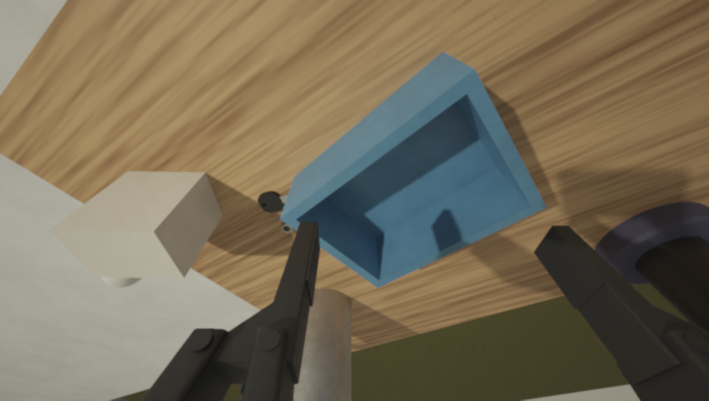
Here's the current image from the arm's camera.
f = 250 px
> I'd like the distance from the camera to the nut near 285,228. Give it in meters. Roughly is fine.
0.22 m, roughly.
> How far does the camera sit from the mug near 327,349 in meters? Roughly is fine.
That's 0.24 m.
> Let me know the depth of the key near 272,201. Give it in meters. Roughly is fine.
Depth: 0.20 m.
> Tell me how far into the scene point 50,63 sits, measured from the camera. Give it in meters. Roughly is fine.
Close to 0.14 m.
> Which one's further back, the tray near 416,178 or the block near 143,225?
The tray.
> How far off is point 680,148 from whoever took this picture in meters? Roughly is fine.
Close to 0.18 m.
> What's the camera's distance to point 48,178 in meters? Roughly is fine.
The camera is 0.19 m from point 48,178.
